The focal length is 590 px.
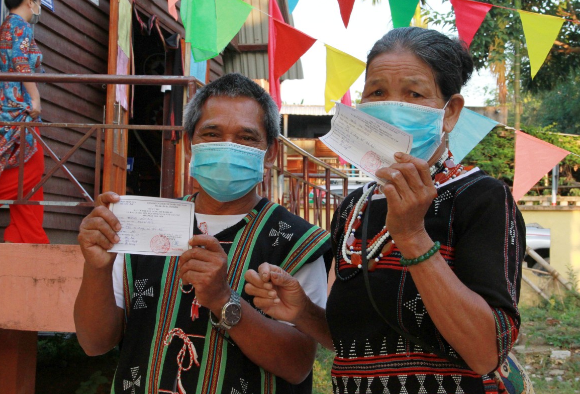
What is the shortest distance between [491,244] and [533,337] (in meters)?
8.09

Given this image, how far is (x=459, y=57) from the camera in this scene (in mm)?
1616

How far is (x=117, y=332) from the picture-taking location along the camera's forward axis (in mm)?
1904

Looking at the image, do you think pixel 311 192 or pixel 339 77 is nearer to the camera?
pixel 339 77

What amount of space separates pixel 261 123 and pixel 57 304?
2.11 meters

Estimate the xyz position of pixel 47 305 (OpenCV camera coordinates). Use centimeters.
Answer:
(-141, 63, 341)

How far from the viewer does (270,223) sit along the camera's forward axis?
6.32ft

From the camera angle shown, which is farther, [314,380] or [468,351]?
[314,380]

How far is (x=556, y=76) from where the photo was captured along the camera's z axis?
1582 cm

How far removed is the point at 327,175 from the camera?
7.77 meters

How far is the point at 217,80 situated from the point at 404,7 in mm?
2516

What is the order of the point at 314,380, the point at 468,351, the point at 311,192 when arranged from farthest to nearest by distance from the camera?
the point at 311,192 > the point at 314,380 > the point at 468,351

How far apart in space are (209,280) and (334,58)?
3244 millimetres

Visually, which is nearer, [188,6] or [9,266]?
[9,266]

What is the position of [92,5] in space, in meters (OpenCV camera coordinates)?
(-2.12, -2.05, 6.24)

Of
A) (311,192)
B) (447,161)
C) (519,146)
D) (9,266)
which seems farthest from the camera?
(311,192)

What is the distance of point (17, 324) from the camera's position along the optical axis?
11.2ft

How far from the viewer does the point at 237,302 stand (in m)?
1.65

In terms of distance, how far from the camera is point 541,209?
12.1m

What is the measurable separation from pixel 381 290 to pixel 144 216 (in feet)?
2.15

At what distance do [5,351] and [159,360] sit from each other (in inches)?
112

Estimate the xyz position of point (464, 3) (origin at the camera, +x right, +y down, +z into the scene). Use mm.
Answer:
(1259, -1397, 4235)

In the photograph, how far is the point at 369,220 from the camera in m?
1.63
